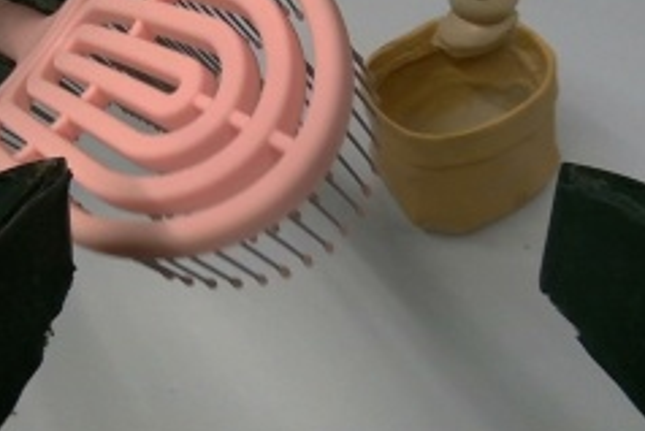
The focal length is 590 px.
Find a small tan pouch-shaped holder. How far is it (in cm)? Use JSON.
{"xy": [467, 155], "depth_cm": 22.9}
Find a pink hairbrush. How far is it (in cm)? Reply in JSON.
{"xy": [182, 85], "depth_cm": 15.0}
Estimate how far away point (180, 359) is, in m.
0.28
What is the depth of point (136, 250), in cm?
14.0
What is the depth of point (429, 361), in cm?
24.7
